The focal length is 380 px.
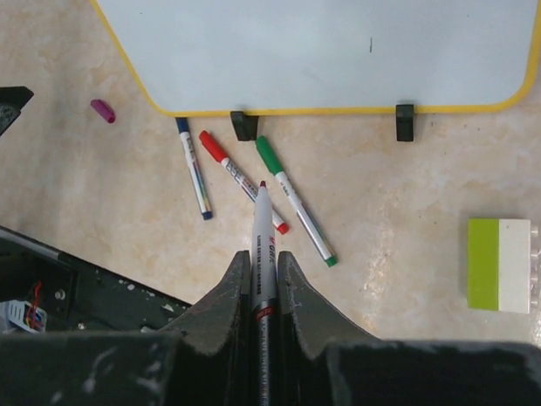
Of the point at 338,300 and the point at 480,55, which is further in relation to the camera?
the point at 338,300

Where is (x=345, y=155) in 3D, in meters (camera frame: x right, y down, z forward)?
(0.067, -0.042, 0.339)

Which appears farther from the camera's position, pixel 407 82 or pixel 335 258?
pixel 335 258

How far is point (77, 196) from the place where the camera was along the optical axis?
20.14 inches

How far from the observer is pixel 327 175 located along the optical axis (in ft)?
1.14

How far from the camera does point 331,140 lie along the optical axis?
34.5 centimetres

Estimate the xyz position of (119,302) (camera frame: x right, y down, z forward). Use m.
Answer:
(-0.185, 0.123, 0.466)

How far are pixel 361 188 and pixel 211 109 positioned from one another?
167mm

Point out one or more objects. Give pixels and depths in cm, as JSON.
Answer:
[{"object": "white marker", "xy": [262, 222], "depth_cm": 15.5}]

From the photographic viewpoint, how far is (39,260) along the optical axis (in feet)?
1.75

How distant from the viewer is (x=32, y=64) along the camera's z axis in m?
0.57

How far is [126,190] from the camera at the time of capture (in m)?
0.47

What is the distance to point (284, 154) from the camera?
36.7cm

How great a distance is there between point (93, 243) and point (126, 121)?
6.43 inches

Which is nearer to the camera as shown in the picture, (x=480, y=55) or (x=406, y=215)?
(x=480, y=55)

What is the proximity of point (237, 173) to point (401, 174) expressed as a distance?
0.16 m

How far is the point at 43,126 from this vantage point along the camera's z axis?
0.55 metres

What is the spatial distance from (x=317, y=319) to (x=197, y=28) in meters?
0.30
